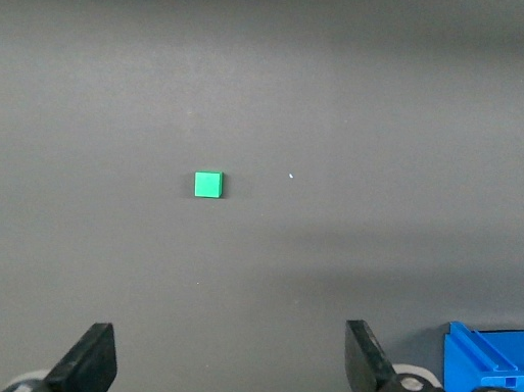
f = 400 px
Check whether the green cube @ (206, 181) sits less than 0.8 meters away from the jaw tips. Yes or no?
yes
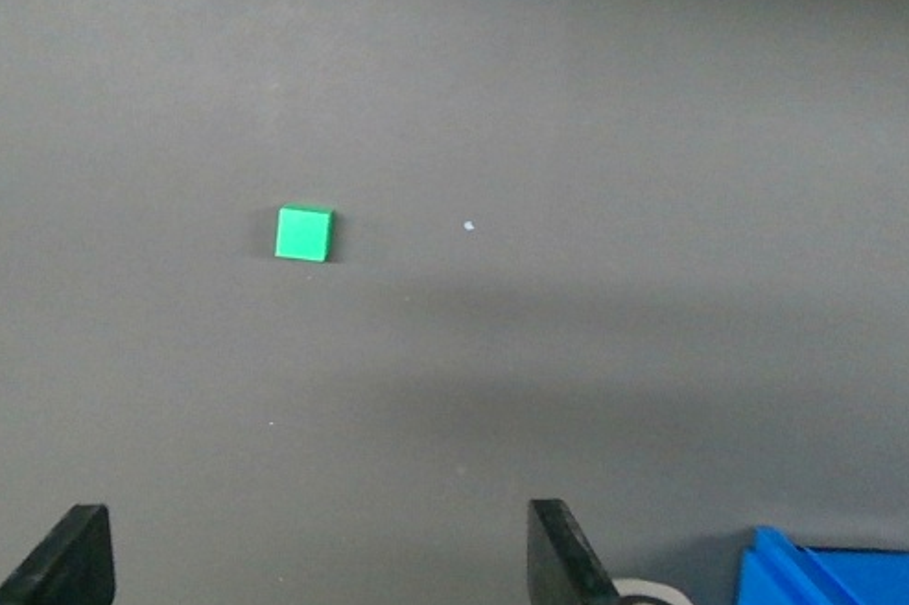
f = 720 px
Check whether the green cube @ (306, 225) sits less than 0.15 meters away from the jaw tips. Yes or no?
no
